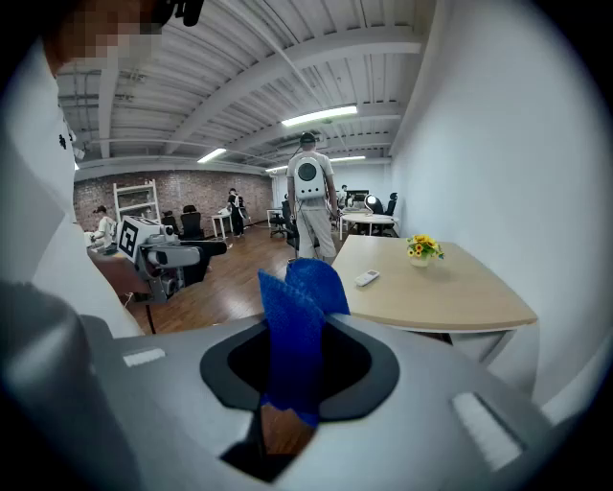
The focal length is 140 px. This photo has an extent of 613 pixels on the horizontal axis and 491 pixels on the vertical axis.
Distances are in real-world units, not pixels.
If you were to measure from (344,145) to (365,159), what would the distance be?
1.425 metres

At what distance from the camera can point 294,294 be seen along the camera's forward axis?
82mm

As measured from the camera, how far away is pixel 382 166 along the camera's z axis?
174.36 inches

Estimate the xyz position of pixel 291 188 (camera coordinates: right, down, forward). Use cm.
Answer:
(-16.8, -60.2, 158.6)

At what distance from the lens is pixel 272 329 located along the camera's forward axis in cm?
8.0

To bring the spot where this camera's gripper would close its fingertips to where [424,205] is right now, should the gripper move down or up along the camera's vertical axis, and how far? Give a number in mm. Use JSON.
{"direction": "up", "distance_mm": 541}

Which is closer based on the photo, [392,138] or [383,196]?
[392,138]

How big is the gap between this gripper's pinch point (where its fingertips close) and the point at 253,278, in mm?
2074

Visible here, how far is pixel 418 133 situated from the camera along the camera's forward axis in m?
1.489

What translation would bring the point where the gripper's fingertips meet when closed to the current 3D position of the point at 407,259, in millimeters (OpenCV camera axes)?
(622, 57, 666)

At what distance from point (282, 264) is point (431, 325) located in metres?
2.221

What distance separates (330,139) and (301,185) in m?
3.461

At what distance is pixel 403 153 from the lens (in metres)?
2.413

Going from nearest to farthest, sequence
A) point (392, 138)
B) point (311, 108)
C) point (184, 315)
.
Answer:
point (184, 315)
point (311, 108)
point (392, 138)

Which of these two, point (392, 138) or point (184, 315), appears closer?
point (184, 315)

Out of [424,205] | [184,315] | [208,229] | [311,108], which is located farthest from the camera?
[208,229]

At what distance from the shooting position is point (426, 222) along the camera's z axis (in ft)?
5.199

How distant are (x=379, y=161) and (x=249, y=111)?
4.145 meters

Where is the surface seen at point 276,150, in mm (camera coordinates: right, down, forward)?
(-940, -2855, 4047)

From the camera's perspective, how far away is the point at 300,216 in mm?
1646

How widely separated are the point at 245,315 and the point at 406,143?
3715mm

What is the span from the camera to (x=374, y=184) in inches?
187.54

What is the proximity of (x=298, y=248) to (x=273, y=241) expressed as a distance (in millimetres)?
1838

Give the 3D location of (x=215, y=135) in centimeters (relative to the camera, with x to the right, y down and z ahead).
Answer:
(-218.0, -254.8, 269.3)

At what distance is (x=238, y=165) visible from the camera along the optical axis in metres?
4.425

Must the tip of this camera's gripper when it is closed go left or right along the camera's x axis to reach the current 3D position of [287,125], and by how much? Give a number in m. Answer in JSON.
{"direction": "left", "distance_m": 0.280}
